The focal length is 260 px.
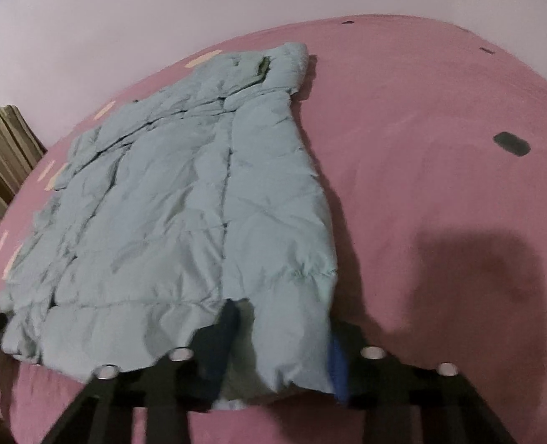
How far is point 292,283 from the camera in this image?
0.109 metres

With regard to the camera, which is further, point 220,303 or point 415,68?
point 415,68

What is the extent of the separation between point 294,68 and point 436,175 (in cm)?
22.0

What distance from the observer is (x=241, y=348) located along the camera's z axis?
98 mm

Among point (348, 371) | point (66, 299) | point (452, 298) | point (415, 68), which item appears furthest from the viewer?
point (415, 68)

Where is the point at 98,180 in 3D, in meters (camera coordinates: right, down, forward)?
(-0.221, -0.057, 0.266)

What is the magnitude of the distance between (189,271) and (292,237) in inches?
2.49

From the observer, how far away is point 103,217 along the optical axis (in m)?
0.212

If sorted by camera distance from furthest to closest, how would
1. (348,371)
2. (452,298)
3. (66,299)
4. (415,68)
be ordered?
(415,68) > (66,299) > (452,298) > (348,371)

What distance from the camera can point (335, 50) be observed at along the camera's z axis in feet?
1.112

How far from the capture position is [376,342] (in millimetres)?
103

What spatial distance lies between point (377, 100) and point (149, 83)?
26.27 inches

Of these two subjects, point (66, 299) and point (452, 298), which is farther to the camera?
point (66, 299)

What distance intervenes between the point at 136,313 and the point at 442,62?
464 millimetres

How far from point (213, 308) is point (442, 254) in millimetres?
128

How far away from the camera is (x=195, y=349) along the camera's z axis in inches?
2.97

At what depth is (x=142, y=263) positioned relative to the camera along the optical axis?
154 millimetres

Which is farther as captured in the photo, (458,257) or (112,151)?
(112,151)

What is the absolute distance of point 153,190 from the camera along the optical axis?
0.206 metres

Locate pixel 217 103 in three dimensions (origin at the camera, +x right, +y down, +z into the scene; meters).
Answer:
(-0.069, -0.147, 0.287)

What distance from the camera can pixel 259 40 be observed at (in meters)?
0.508

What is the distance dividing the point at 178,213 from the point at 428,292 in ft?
0.565

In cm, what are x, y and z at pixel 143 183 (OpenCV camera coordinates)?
(-12.6, -4.0, 22.4)
